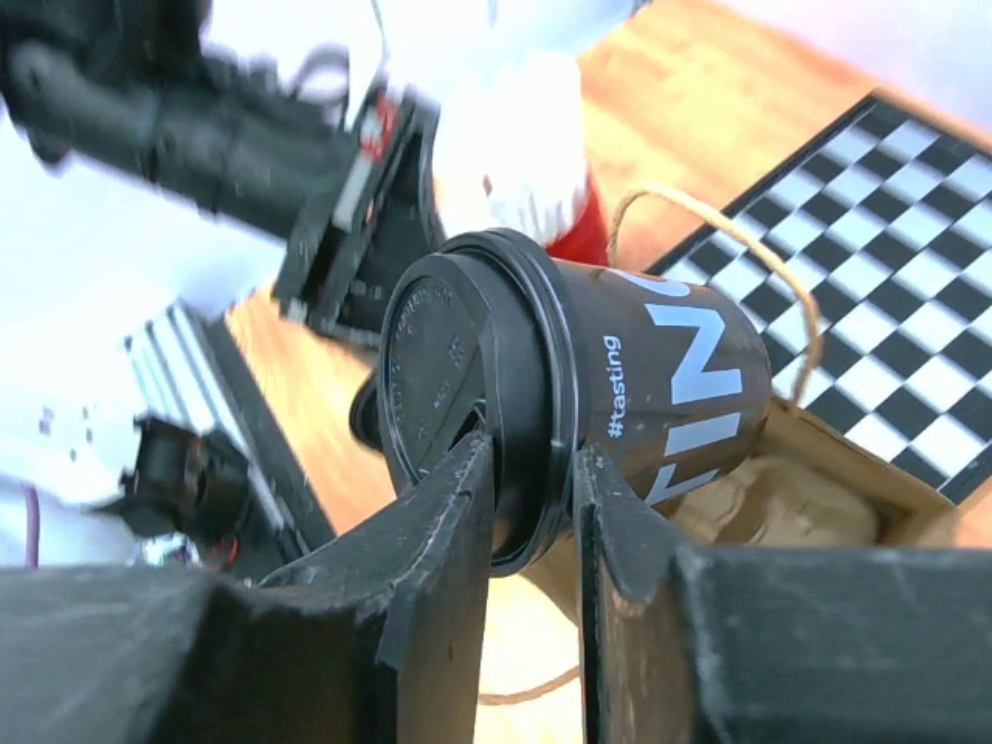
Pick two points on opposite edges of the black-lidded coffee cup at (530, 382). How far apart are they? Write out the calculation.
Actual span ≈ 10.9 cm
Edges: (384, 451), (720, 294)
Apparent span = sqrt((720 - 384)^2 + (451 - 294)^2) = 371 px
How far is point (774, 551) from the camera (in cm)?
3.5
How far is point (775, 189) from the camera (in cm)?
62.8
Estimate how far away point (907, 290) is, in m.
0.546
